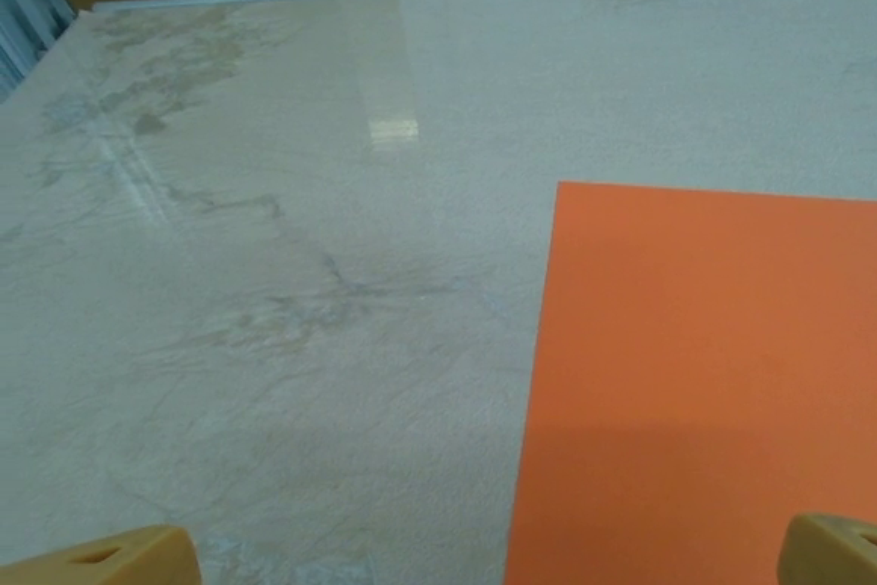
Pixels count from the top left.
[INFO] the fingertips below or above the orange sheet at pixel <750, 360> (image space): below
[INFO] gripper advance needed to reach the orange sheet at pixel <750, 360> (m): 0.094
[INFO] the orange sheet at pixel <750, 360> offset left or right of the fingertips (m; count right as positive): 0.085
